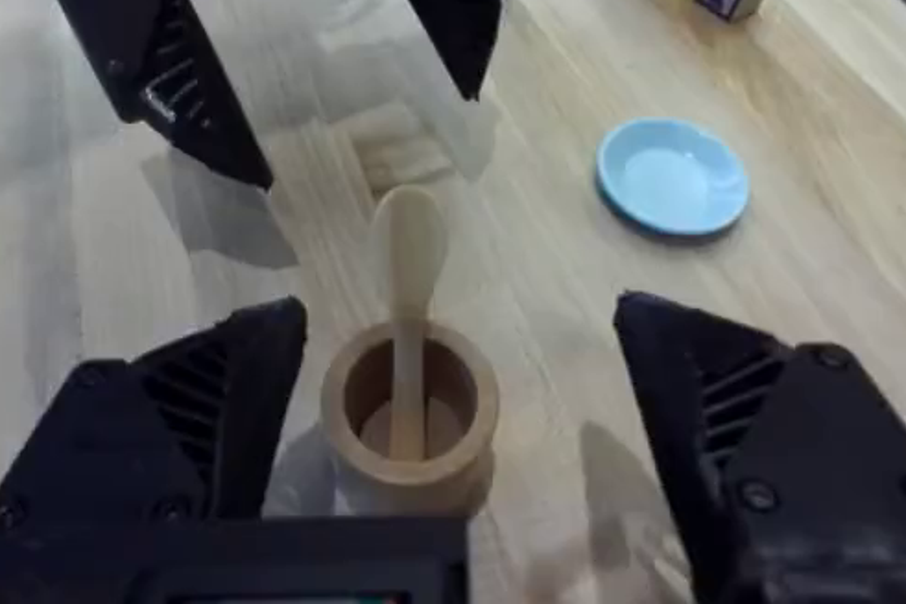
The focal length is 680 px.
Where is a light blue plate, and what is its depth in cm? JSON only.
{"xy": [672, 176], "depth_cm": 35.8}
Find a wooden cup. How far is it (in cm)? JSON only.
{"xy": [438, 484], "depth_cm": 21.1}
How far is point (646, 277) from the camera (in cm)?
32.4
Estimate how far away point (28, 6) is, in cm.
39.9
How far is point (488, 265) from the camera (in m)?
0.321
